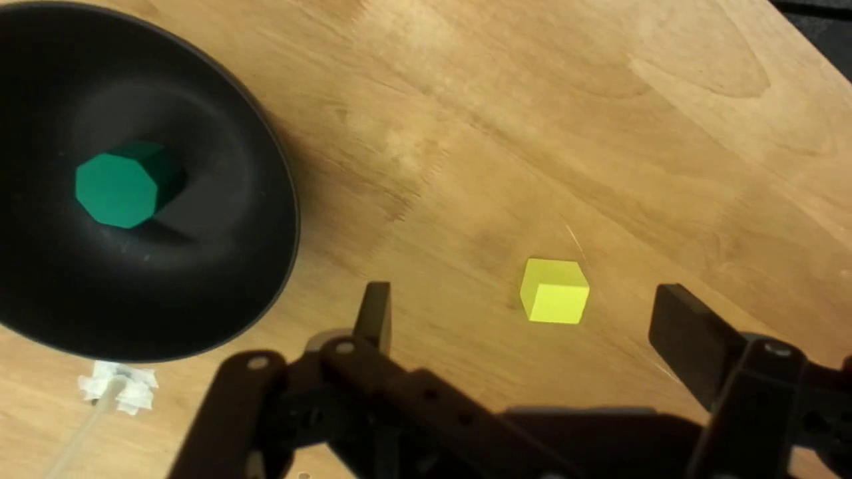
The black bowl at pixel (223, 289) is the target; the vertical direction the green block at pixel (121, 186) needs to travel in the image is down.
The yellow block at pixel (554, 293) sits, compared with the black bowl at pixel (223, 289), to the right in the photo.
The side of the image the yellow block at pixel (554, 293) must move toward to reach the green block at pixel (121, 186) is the left.
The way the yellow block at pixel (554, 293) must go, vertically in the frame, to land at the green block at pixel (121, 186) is up.
